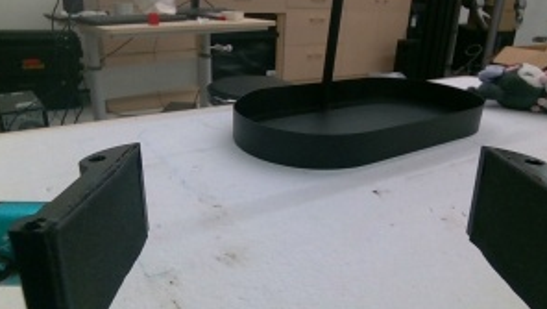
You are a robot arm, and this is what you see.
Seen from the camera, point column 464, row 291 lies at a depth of 20.8 cm.
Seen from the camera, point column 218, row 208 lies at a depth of 28.0 cm.
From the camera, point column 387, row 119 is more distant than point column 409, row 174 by 15.3 cm.
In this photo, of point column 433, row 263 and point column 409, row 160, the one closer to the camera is point column 433, row 263.
